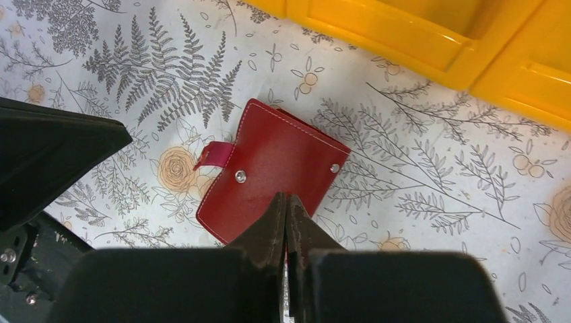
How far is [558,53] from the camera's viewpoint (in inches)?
6.92

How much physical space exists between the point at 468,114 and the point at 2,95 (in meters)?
0.43

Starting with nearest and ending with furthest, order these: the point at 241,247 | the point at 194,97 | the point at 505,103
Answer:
1. the point at 241,247
2. the point at 505,103
3. the point at 194,97

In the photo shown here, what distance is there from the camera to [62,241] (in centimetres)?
28.4

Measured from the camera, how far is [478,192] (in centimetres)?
19.2

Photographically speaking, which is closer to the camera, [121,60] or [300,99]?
[300,99]

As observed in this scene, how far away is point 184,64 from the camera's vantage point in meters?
0.24

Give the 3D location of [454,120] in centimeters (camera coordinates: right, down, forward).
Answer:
(11.1, -3.0, 19.4)

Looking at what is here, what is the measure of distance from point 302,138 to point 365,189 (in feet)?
0.20

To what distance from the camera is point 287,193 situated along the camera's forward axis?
200 mm

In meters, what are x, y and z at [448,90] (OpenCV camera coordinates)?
(0.107, -0.050, 0.194)

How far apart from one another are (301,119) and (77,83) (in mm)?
219

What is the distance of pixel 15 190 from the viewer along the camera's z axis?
14.6cm

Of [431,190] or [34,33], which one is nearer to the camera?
[431,190]

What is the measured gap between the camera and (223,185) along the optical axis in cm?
21.5

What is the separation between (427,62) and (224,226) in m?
0.17

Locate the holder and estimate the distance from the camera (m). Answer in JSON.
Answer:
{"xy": [269, 161], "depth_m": 0.202}

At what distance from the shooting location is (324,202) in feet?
0.72
